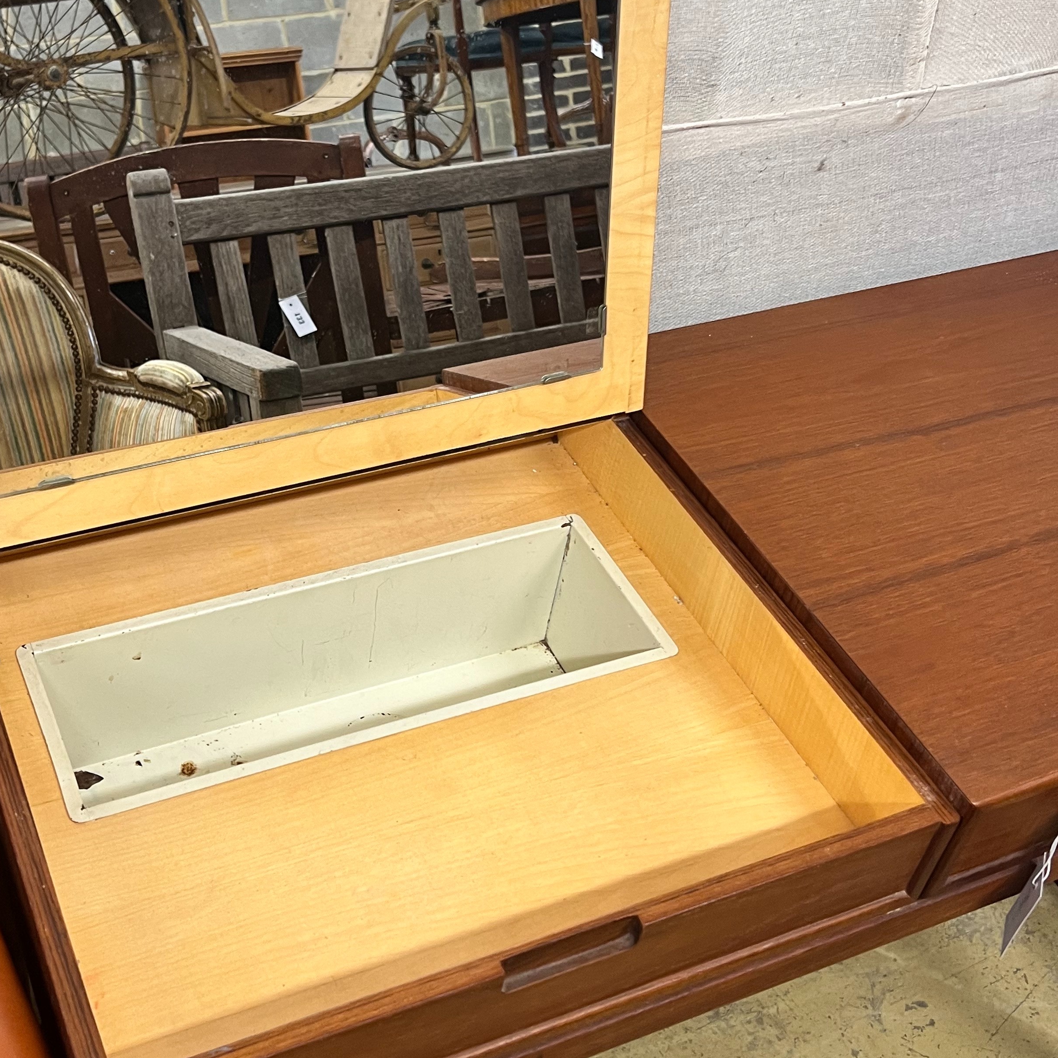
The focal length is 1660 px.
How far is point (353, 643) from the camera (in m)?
1.180
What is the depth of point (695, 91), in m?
1.283
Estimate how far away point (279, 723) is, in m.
1.180
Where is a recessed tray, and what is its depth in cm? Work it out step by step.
Pixel: (330, 664)
Edge pixels: (44, 733), (633, 590)
Apparent size = sqrt((633 - 44)^2 + (733 - 590)^2) = 606 px
Real size: about 42.5 cm
Distance from the camera = focal length * real size / apparent size = 1660 * 42.5 / 606 = 116.4 cm
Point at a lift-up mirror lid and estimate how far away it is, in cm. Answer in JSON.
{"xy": [198, 80], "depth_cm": 100.4}
